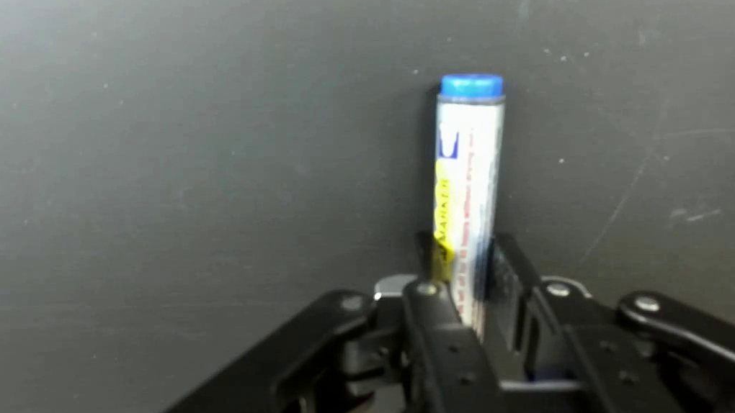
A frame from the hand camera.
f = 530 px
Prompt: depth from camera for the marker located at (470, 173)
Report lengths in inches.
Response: Its depth is about 6.0 in.

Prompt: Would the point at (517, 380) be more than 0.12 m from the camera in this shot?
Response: yes

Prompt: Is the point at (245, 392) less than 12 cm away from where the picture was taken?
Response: yes

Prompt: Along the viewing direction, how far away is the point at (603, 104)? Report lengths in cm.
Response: That's 16.8 cm.

